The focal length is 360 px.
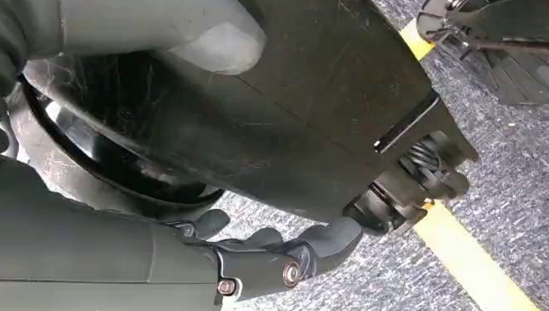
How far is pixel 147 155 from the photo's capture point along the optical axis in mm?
138

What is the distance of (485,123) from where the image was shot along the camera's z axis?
54.8 cm

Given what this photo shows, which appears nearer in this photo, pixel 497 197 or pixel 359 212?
pixel 359 212

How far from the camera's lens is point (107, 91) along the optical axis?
122 mm

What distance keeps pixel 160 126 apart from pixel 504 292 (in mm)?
593

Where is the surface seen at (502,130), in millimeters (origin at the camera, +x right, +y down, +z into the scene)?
(336, -37, 537)

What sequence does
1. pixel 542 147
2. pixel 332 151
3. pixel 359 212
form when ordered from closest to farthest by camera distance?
pixel 332 151
pixel 359 212
pixel 542 147

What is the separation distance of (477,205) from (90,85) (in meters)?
0.58

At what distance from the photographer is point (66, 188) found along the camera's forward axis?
0.15 metres

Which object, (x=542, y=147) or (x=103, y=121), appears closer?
(x=103, y=121)

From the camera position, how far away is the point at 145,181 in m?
0.15

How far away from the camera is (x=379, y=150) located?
0.597 feet

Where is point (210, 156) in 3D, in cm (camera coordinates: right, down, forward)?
(-2.7, 0.1, 14.7)

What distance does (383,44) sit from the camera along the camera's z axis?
140mm

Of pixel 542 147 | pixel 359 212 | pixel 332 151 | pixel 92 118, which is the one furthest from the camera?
pixel 542 147

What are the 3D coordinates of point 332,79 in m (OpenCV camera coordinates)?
(0.023, -0.030, 0.142)

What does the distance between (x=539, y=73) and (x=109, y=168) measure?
576 mm

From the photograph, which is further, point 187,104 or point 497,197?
point 497,197

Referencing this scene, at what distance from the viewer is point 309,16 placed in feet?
0.40

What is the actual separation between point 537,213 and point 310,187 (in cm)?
49.2

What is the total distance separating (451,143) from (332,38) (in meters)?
0.12

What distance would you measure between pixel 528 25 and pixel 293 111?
265 millimetres

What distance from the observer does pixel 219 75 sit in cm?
12.6
